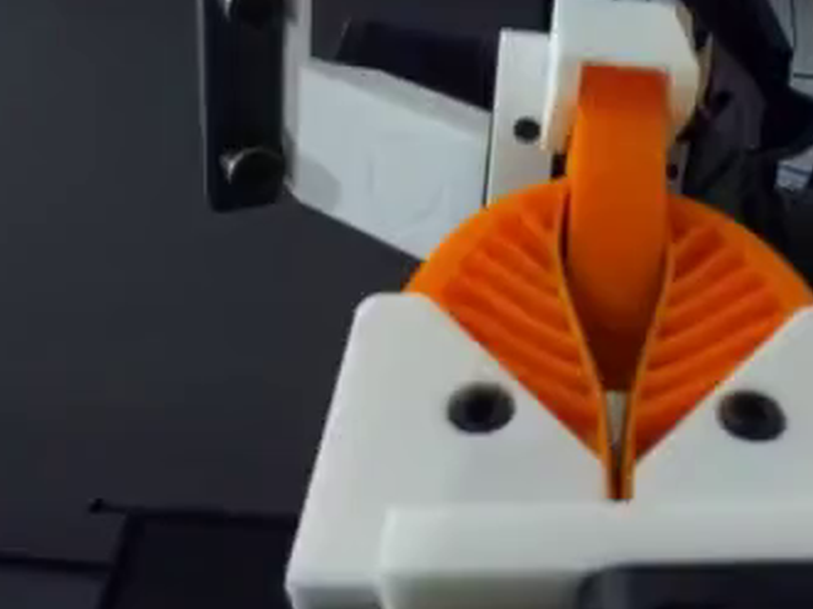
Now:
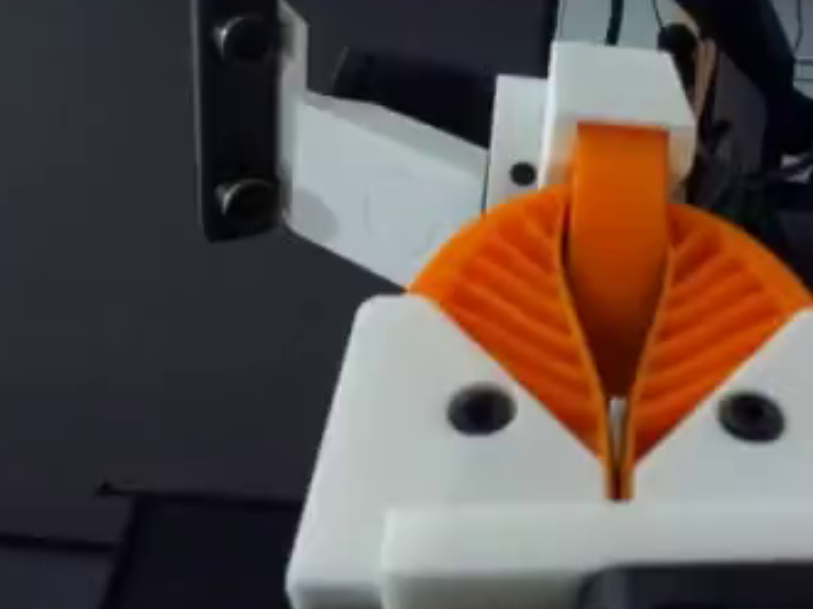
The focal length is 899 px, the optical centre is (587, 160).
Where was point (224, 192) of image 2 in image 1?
[229, 161]
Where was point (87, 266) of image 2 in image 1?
[82, 281]
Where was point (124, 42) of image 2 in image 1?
[121, 58]
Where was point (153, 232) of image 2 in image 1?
[149, 247]
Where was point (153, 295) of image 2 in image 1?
[148, 311]
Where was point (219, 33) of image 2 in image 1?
out of view
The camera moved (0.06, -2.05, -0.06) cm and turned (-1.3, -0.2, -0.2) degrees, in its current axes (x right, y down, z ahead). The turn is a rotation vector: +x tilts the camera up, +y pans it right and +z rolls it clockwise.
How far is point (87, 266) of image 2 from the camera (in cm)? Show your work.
Match in image 1: (82, 281)
Lens distortion: small
Without the rotation = (82, 281) rotated by (1.3, 0.2, 0.2) degrees = (87, 258)
Shift in y = 258 - 266 = -8 px, too small to triangulate
Depth ≈ 255.6 cm
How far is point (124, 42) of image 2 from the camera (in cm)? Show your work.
Match in image 1: (121, 58)
Lens distortion: small
Without the rotation = (121, 58) rotated by (1.3, 0.2, 0.2) degrees = (124, 36)
Shift in y = 36 - 42 = -6 px, too small to triangulate
Depth ≈ 306.4 cm
